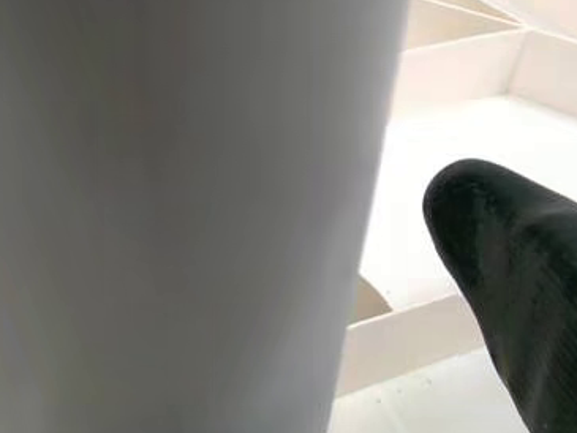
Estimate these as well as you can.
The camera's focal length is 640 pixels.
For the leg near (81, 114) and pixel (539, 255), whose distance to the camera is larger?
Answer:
Pixel (539, 255).
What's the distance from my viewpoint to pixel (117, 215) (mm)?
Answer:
48 mm.
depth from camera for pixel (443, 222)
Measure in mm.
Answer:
100 mm.
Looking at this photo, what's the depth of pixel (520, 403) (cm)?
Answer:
8.4 cm.
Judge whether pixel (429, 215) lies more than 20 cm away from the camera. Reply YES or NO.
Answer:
NO.
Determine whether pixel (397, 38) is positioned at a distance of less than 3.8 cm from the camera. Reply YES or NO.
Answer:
NO.
